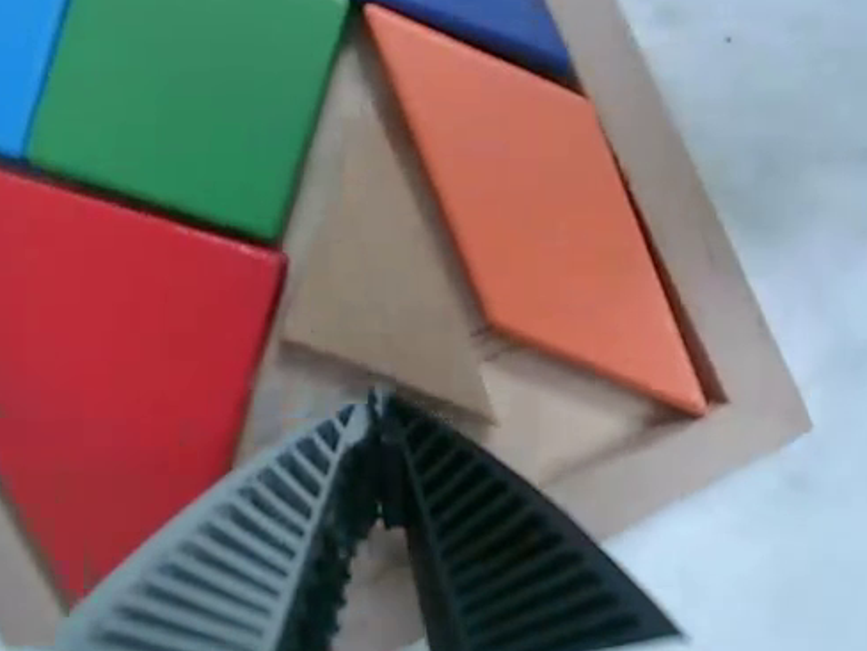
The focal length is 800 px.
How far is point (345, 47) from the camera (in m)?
0.118
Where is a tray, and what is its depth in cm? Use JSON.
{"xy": [692, 267], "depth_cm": 12.1}
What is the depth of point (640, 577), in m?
0.128
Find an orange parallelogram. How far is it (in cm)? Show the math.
Position in the image: (540, 230)
Edges: (454, 244), (620, 175)
Span in pixels = √((620 − 454)² + (244 − 175)²) = 180 px
Physical span ≈ 2.7 cm
Distance = focal length × physical span / span in pixels = 800 × 2.7 / 180 = 12.0 cm
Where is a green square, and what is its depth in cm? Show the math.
Position in the image: (185, 70)
Edges: (58, 35), (315, 116)
Span in pixels = √((315 − 58)² + (116 − 35)²) = 269 px
Physical span ≈ 3.7 cm
Distance = focal length × physical span / span in pixels = 800 × 3.7 / 269 = 11.0 cm
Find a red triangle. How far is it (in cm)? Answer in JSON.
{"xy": [71, 365], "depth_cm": 11.8}
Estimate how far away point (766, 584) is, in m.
0.129
